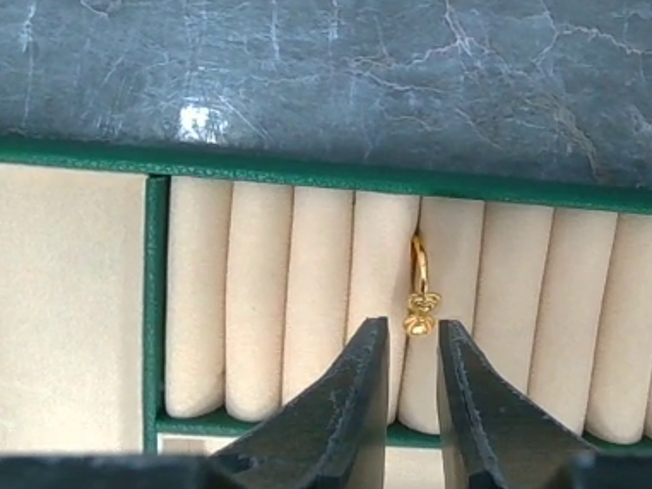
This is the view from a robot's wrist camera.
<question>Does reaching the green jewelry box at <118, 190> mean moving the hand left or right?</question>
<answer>left</answer>
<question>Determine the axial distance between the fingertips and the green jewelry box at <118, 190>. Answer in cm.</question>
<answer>4.2 cm</answer>
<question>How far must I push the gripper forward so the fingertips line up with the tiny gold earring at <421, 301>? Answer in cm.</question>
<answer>1.4 cm</answer>
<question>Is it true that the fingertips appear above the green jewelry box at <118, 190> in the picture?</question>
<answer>no</answer>
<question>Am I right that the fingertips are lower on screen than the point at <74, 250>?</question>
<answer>yes</answer>
